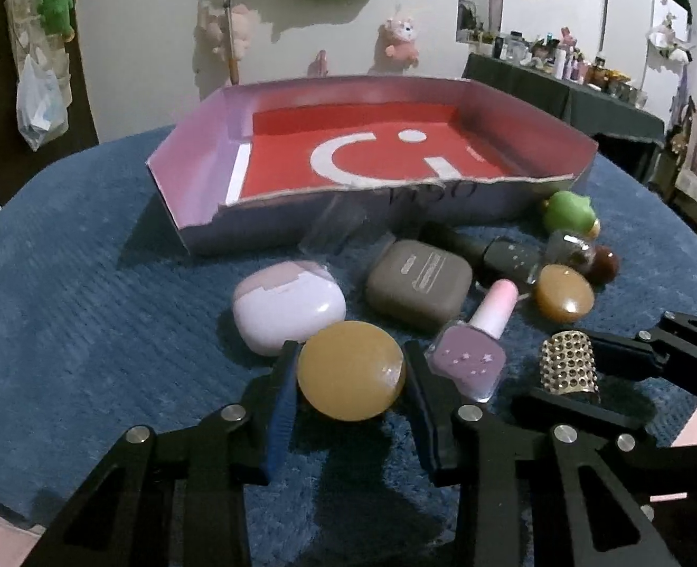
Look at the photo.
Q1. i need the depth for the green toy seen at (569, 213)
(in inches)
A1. 7.4 in

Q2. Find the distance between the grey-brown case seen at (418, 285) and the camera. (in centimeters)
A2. 15.4 cm

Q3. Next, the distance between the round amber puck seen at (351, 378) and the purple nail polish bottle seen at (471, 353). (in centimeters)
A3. 5.3 cm

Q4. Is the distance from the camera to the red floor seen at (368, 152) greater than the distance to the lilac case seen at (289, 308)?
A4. yes

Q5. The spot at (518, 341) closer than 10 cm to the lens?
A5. no

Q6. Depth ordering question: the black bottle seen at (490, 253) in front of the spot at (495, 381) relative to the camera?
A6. no

